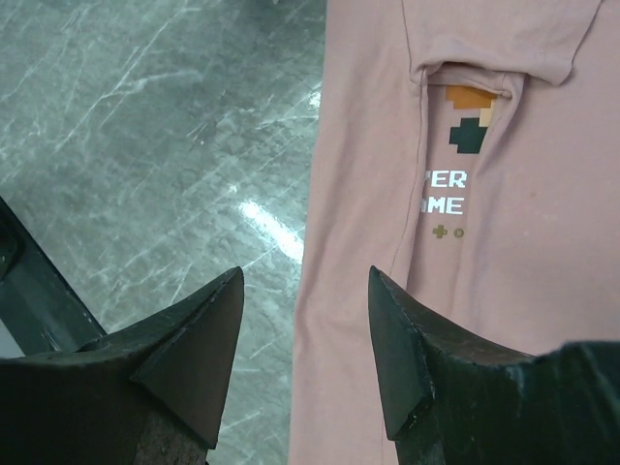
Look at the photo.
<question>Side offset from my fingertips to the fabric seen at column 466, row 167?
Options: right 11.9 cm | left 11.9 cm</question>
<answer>right 11.9 cm</answer>
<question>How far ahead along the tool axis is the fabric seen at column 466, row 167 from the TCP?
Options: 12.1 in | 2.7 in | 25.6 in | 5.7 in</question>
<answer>5.7 in</answer>
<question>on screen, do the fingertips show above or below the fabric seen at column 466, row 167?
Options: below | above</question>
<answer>below</answer>
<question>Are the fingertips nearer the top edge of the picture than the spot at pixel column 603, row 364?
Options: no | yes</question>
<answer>yes</answer>
